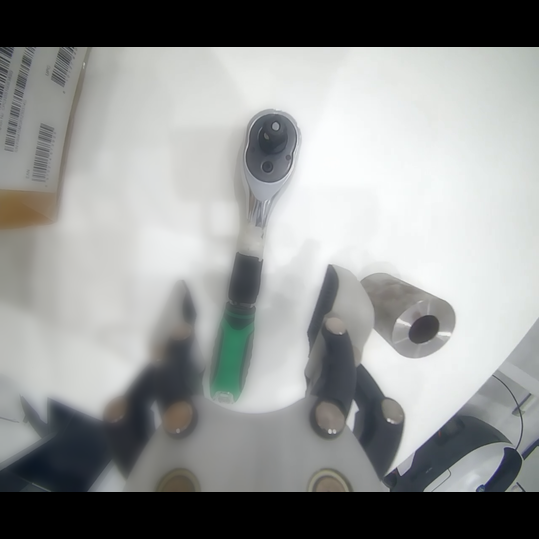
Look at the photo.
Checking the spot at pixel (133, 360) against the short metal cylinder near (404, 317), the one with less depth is the short metal cylinder near (404, 317).
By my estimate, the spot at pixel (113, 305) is sixteen centimetres from the camera.
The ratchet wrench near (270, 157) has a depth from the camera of eleven centimetres.
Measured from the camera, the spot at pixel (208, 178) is thirteen centimetres away.
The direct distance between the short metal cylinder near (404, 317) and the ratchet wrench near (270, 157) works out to eleven centimetres.
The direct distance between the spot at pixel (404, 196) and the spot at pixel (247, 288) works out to thirteen centimetres.
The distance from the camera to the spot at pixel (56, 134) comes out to eleven centimetres.
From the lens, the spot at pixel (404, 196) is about fourteen centimetres away.
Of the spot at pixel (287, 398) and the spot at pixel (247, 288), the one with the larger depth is the spot at pixel (287, 398).
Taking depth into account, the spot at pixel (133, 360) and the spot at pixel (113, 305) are five centimetres apart.
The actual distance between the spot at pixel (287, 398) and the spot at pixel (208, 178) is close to twenty centimetres.
